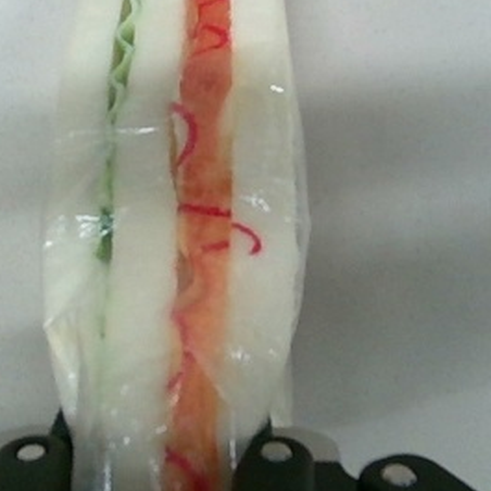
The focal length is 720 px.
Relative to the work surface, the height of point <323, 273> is 0 inches.
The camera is 8 inches above the work surface.
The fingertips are 2 inches off the work surface.
